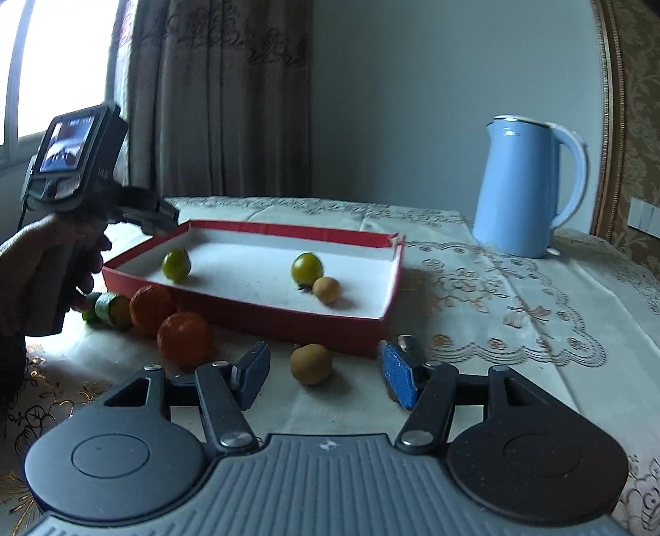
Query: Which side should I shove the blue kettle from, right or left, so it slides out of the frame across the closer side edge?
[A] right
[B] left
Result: B
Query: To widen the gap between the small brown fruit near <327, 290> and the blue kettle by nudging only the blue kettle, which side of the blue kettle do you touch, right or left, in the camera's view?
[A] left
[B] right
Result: A
